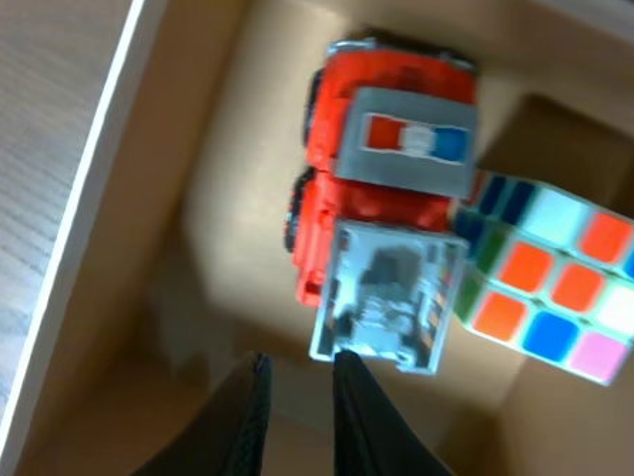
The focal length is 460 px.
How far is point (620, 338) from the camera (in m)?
0.156
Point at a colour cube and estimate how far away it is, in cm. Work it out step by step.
Pixel: (574, 271)
Opposite edges: (522, 351), (586, 202)
Size in the image = sqrt((586 - 522)^2 + (351 - 202)^2) = 162 px
Actual size ≈ 5.4 cm
Distance from the camera = focal length * actual size / size in the image = 460 * 5.4 / 162 = 15.3 cm
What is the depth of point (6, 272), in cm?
21.9
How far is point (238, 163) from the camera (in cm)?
20.7
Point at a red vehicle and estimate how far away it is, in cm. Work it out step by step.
Pixel: (403, 197)
Opposite edges: (308, 165), (463, 194)
Size in the image = sqrt((463 - 308)^2 + (194 - 165)^2) = 158 px
Actual size ≈ 5.1 cm
Distance from the camera = focal length * actual size / size in the image = 460 * 5.1 / 158 = 14.8 cm
